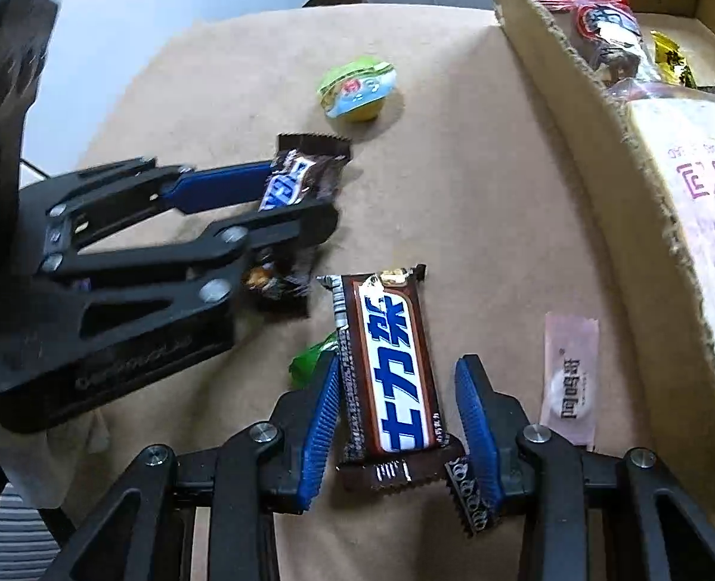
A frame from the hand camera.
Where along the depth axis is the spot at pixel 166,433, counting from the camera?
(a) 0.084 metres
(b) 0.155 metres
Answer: (b)
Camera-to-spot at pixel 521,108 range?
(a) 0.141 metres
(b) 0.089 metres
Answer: (a)
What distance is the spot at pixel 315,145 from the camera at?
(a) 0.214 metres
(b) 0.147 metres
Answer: (b)
